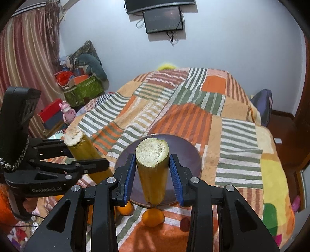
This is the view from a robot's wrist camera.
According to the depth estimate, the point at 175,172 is 0.089m from the camera.
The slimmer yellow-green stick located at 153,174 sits 0.109m from the camera.
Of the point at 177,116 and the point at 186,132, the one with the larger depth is the point at 177,116.
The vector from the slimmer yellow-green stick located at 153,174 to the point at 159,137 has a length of 0.210m.
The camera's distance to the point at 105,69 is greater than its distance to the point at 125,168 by 1.355m.
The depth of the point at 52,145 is 0.132m.
